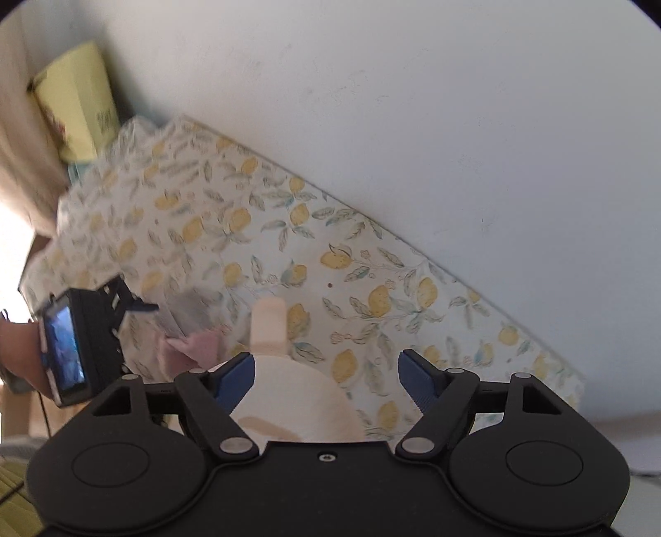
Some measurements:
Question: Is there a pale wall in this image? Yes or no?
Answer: yes

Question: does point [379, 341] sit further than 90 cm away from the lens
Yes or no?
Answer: no

